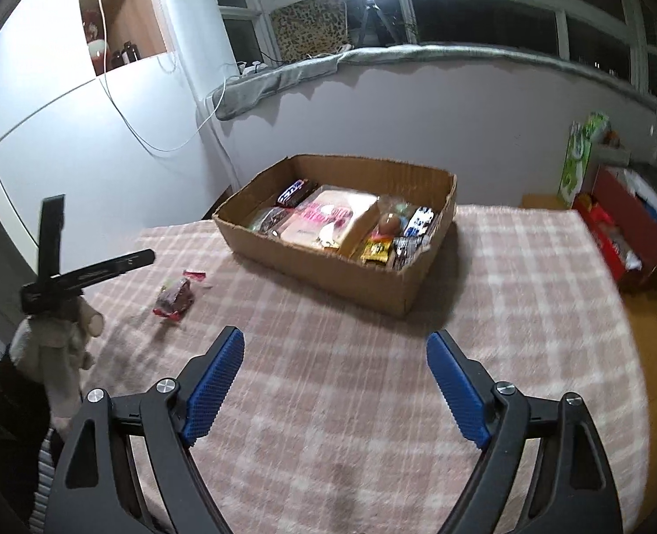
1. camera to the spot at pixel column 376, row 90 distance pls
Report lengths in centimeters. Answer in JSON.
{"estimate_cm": 57.2}
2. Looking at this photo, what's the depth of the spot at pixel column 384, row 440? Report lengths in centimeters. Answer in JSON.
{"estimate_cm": 16.1}
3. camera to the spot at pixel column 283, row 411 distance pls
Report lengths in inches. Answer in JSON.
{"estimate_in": 7.6}
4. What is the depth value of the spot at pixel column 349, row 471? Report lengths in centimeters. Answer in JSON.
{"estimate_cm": 15.0}
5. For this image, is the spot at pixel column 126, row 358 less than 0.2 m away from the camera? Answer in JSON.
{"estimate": false}
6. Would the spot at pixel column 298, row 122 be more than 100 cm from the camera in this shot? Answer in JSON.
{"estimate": false}
